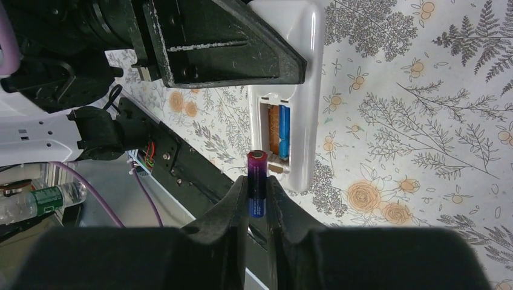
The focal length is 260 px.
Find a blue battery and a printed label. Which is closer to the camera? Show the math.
Blue battery: at (284, 109), depth ≈ 16.8 cm
Printed label: at (48, 196), depth ≈ 65.2 cm
Compare the depths: 16.8 < 65.2
Closer: blue battery
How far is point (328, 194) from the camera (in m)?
0.357
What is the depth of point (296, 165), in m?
0.184
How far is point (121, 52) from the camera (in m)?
0.554
